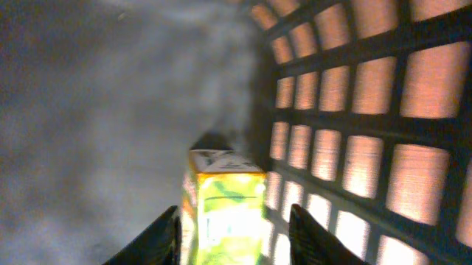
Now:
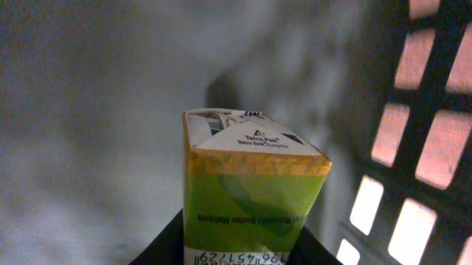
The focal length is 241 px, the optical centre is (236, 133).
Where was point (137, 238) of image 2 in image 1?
[109, 239]
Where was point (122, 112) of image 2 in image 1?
[94, 146]
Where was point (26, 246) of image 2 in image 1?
[19, 255]
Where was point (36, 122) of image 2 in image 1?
[29, 158]
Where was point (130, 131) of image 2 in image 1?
[100, 158]
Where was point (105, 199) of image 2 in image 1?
[83, 210]
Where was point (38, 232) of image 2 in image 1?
[29, 242]
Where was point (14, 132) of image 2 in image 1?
[12, 167]
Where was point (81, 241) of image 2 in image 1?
[64, 246]
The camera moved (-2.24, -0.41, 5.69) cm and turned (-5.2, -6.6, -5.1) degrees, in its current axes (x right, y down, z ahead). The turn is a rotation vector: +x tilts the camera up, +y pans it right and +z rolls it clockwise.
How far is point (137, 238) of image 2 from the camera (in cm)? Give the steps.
Match in image 1: (109, 239)
Lens distortion: small
Corrected for the turn = (109, 239) rotated by (5.2, 6.6, 5.1) degrees = (139, 200)
Disparity in y = 200 − 238 = -38 px
Pixels from centre = 200 − 133 = 67 px
Depth = (focal length × move down − pixels from centre × move ahead) / disparity = (241 × (-0.41) − 67 × 5.69) / (-38) = (-98.81 − 381.23) / (-38) = -480.04 / (-38) = 12.6 cm
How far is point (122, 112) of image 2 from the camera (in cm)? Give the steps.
Match in image 1: (94, 146)
Lens distortion: small
Corrected for the turn = (94, 146) rotated by (5.2, 6.6, 5.1) degrees = (129, 113)
Disparity in x = 129 − 122 = 7 px, too small to triangulate
Estimated depth ≈ 11.1 cm
